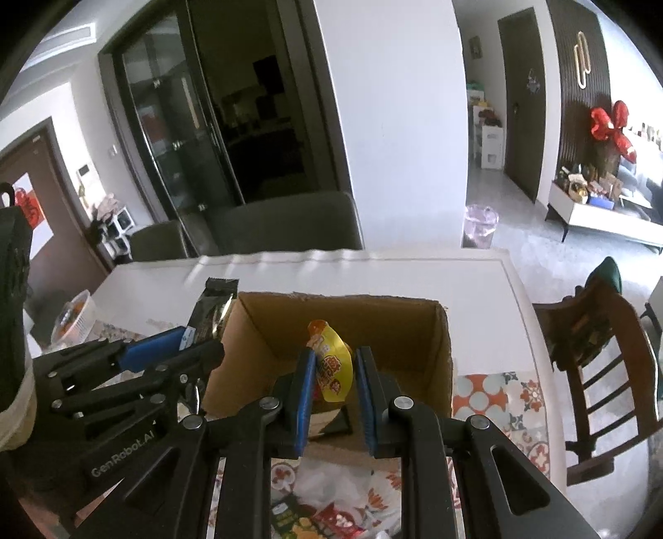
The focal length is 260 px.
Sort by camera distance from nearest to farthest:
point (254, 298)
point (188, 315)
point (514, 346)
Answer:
point (254, 298)
point (514, 346)
point (188, 315)

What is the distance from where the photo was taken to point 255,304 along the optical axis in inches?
11.48

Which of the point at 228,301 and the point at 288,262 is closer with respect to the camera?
the point at 228,301

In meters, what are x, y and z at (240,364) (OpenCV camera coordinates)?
(-0.117, 0.097, 0.291)

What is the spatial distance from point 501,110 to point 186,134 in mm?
3347

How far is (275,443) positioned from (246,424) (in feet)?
0.033

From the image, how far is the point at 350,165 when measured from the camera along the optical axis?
3.758 ft

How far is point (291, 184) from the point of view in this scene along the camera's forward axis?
5.260 ft

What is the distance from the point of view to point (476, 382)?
297mm

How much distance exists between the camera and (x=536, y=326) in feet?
1.073

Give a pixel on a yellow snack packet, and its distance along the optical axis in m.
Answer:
(331, 364), 0.115 m

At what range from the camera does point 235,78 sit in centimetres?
208.2

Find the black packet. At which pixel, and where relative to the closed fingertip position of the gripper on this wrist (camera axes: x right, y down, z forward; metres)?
(213, 311), offset (-0.079, -0.020, 0.020)

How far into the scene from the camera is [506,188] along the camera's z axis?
2227 mm

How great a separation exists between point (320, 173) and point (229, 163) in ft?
1.862

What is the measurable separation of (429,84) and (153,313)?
1.305 metres

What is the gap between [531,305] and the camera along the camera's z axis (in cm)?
35.9

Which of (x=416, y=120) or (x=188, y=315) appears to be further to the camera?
(x=416, y=120)

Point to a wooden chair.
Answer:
(632,352)

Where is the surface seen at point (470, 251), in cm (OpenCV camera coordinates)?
(29.0, -7.3, 49.4)
